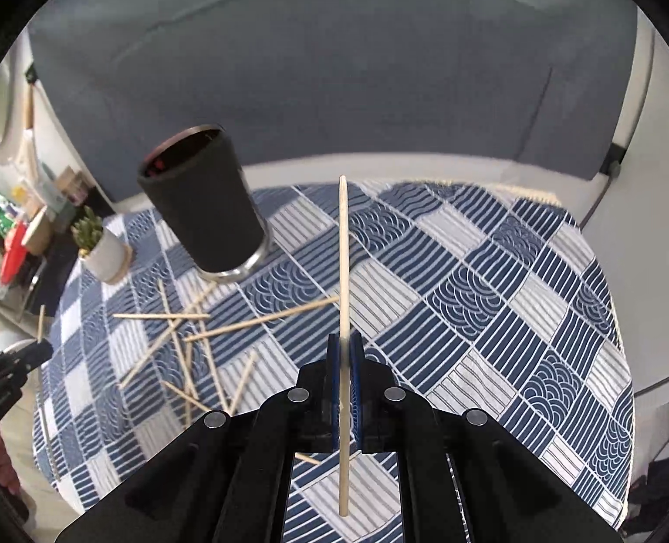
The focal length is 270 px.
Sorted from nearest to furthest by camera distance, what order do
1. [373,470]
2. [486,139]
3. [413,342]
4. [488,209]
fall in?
[373,470], [413,342], [488,209], [486,139]

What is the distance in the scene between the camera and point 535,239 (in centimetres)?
29.7

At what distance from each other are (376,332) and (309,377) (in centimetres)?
18.0

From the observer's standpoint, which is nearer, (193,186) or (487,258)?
(193,186)

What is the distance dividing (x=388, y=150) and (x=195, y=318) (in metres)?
0.387

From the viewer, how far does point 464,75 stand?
0.911 ft

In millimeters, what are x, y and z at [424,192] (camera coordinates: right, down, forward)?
(129, -114, 360)

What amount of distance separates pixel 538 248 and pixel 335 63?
377mm

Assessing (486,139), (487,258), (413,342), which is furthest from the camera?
(486,139)

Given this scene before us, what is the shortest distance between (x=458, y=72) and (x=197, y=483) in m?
0.461

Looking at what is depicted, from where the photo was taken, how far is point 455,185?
0.363m

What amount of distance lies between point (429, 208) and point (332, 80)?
0.230m

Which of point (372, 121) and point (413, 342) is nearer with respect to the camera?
point (413, 342)

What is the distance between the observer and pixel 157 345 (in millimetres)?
271

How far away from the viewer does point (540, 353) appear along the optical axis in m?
0.221

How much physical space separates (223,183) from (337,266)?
156 mm

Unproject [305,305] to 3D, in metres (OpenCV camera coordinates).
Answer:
(-0.032, 0.036, 0.286)

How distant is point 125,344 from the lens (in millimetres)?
275

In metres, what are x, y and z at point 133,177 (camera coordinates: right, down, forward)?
(-0.439, -0.208, 0.439)

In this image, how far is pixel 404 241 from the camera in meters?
0.319

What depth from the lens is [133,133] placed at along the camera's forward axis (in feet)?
1.145

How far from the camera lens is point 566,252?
276 millimetres

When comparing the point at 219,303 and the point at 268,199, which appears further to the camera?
the point at 268,199
